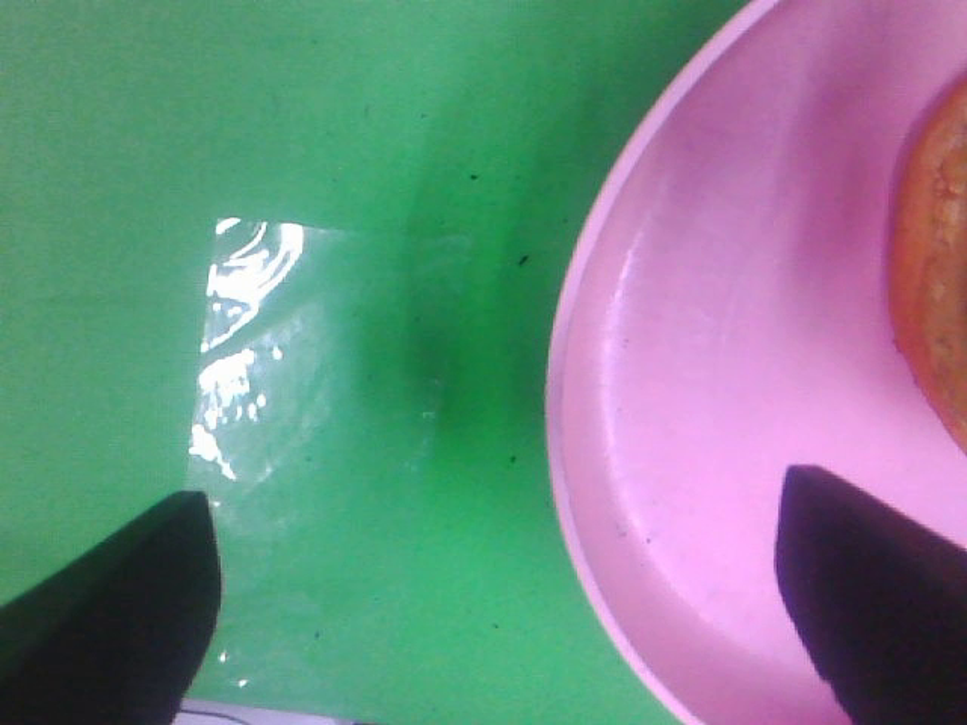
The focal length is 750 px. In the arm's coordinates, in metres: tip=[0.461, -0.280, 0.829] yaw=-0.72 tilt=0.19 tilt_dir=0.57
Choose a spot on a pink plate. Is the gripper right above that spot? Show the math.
Pink plate: at (722, 354)
Where the gripper would land: (463, 409)
Gap right in the picture ≈ 0.063 m
Gap up in the picture ≈ 0.015 m
Picture right, in the arm's axes = (cos(yaw), sin(yaw)) = (cos(-0.72), sin(-0.72)) = (0.752, -0.659)
Picture up, in the arm's axes = (-sin(yaw), cos(yaw)) = (0.659, 0.752)
Move = gap right × picture right + gap up × picture up = 0.063 × (0.752, -0.659) + 0.015 × (0.659, 0.752) = (0.057, -0.030) m
Goal = tip + move = (0.461, -0.280) + (0.057, -0.030) = (0.518, -0.310) m
Length of the move = √(0.057² + (-0.030)²) = 0.064 m
Lined up (within 0.02 m)? 0.064 ≥ 0.02, so no
